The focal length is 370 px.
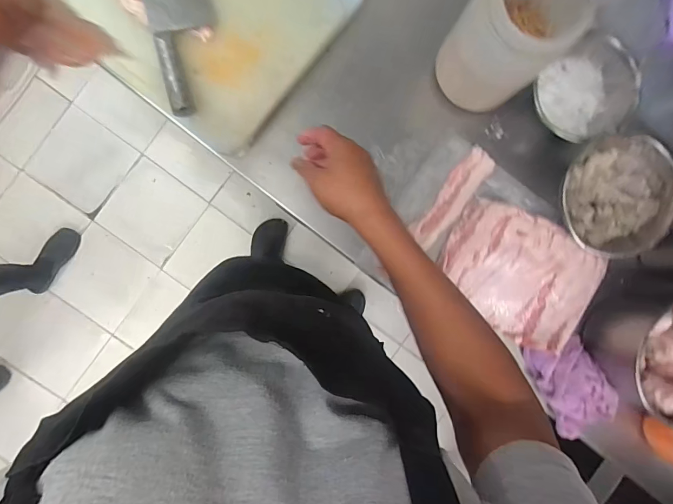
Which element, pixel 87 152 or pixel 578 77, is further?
pixel 87 152

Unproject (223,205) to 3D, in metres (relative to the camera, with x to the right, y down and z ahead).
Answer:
(-0.412, -0.170, 1.361)

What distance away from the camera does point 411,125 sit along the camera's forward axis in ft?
1.86

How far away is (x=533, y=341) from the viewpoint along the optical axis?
576mm

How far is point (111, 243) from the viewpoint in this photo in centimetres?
134.4

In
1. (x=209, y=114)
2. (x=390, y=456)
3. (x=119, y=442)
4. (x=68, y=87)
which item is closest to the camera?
(x=119, y=442)

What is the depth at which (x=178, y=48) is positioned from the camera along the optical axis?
1.652 feet

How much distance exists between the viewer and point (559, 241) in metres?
0.56

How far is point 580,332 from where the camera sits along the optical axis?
57.6 centimetres

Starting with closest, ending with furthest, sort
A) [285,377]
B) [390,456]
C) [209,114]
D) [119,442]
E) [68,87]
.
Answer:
[119,442], [390,456], [285,377], [209,114], [68,87]

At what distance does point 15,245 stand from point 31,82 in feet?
1.84

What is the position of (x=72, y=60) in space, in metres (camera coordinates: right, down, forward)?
(-0.230, -0.167, 0.326)

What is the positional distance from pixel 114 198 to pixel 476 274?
128.6cm

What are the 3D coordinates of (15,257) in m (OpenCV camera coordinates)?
(-1.111, 0.018, 1.299)

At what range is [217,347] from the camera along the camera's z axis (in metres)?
0.28

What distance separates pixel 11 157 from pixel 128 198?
1.379ft

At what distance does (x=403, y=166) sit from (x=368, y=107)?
10.6cm

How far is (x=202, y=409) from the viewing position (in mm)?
228

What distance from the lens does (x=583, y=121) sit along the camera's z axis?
56.0 centimetres

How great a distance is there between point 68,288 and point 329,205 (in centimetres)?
133.0

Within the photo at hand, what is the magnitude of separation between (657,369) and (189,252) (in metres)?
1.31

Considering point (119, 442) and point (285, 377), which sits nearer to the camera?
point (119, 442)

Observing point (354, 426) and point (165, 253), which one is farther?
point (165, 253)
